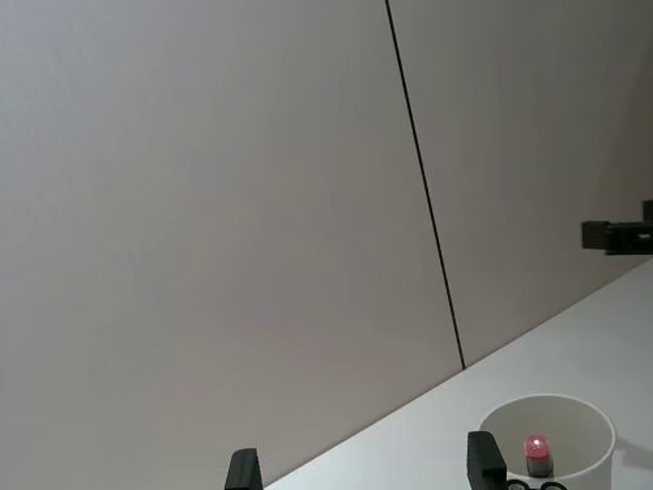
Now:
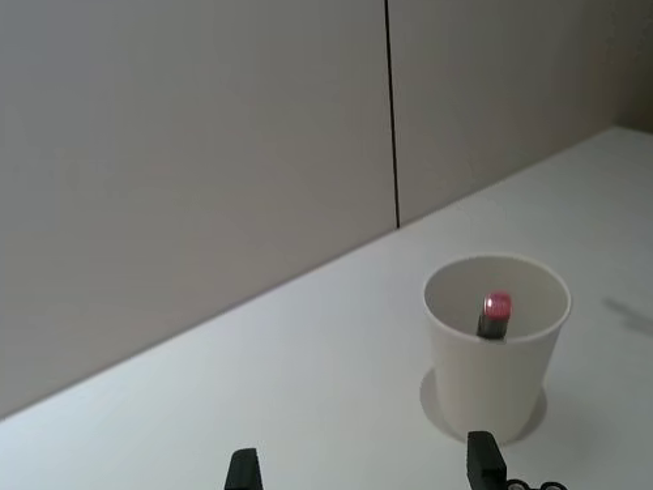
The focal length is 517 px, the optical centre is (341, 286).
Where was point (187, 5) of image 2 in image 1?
[250, 178]
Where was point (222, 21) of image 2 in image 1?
[279, 185]
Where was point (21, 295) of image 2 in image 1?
[117, 428]
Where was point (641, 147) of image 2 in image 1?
out of view
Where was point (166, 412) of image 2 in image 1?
out of view
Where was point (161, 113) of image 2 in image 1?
[231, 263]
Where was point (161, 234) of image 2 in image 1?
[234, 365]
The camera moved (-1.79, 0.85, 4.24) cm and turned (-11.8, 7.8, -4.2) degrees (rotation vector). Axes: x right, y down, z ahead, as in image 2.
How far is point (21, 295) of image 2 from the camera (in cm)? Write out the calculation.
In image 1: (117, 428)
Lens distortion: small
Corrected for the turn = (117, 428) rotated by (11.8, -7.8, 4.2) degrees = (30, 304)
Shift in x = 30 - 21 = 9 px, too small to triangulate
Estimated depth: about 37.1 cm
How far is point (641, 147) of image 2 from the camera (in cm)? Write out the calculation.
In image 1: out of view, so can't triangulate
Estimated depth: about 79.5 cm
